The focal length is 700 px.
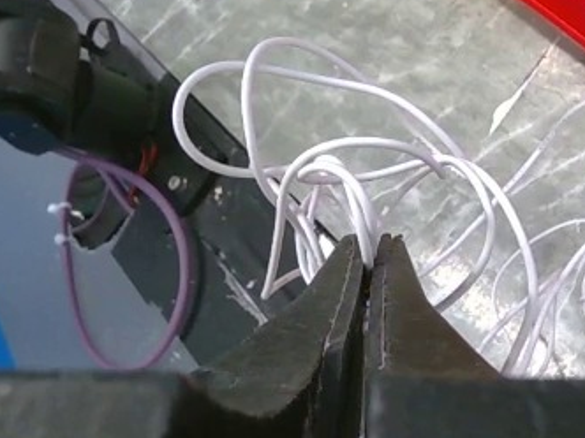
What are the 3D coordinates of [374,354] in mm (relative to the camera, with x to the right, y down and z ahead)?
(10, 17, 86)

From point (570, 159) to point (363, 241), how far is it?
9.22 inches

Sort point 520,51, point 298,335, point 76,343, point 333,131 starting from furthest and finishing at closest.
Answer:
point 76,343 → point 333,131 → point 520,51 → point 298,335

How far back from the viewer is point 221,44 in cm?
52.4

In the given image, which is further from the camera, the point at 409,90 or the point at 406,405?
the point at 409,90

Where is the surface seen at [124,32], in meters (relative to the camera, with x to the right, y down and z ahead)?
(-0.144, -0.162, 0.615)

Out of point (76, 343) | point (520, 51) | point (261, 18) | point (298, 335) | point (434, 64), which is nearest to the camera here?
point (298, 335)

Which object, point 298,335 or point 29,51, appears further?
point 29,51

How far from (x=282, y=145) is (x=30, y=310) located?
0.882 ft

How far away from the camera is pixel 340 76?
439 millimetres

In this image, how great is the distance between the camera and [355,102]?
42.4cm

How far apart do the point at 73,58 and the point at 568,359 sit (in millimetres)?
350

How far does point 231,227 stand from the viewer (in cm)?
46.8

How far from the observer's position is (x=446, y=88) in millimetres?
382

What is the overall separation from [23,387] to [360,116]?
39.2 centimetres

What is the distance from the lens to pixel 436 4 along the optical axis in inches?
15.75

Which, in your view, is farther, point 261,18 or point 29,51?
point 261,18

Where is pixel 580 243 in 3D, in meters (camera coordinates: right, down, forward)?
(0.136, 0.012, 0.313)

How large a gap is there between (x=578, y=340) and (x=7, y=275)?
1.608 feet

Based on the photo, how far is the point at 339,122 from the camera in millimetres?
428

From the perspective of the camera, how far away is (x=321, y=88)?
44.6 centimetres

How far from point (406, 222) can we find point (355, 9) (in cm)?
15.3

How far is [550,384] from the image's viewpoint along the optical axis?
0.033 metres
